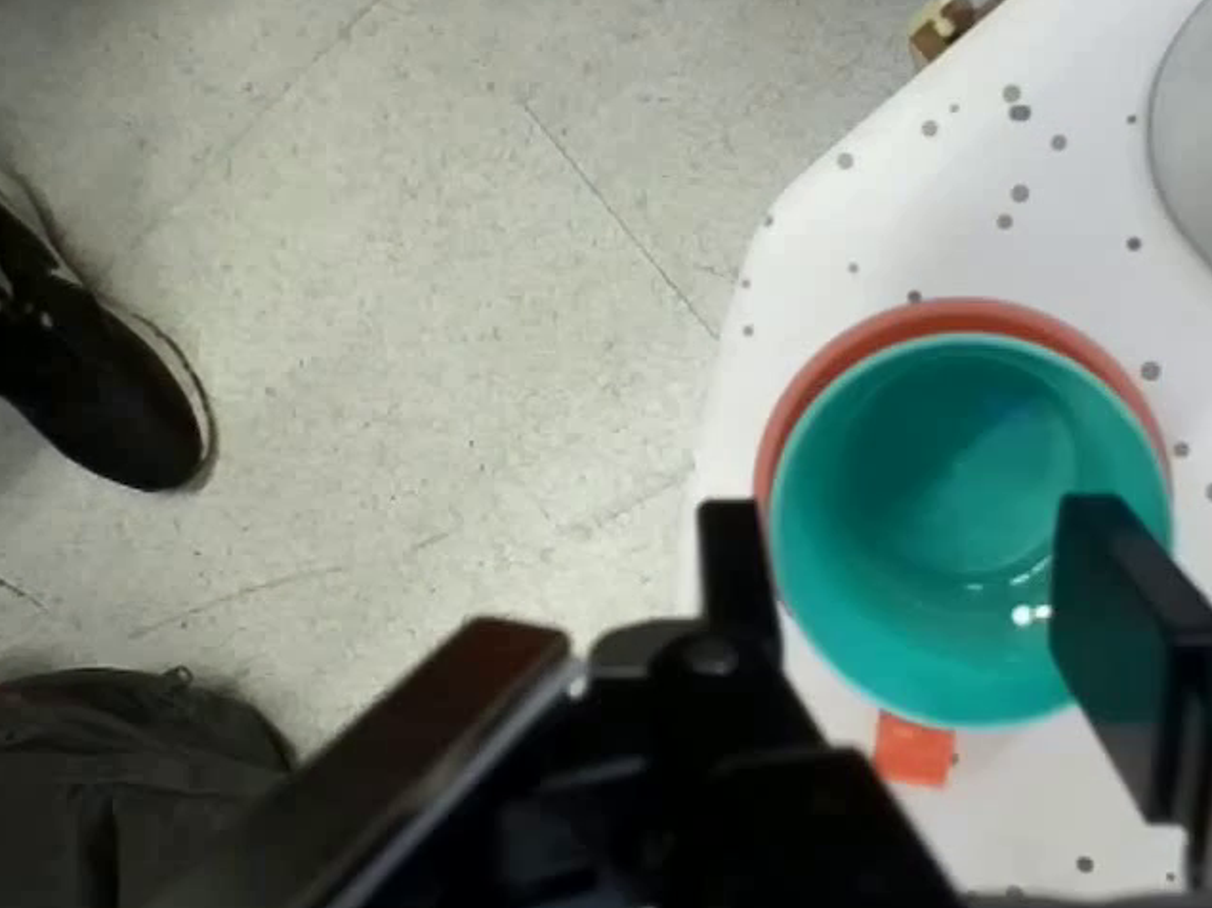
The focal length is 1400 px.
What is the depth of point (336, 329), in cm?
83.6
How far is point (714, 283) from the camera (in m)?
0.781
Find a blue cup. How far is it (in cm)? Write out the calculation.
Pixel: (968, 430)
Edge pixels: (857, 686), (1058, 357)
Apparent size = sqrt((1058 - 857)^2 + (686 - 357)^2) = 386 px
Real size: about 5.7 cm
Distance from the camera = focal length * real size / apparent size = 1400 * 5.7 / 386 = 20.7 cm
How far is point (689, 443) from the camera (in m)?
0.789
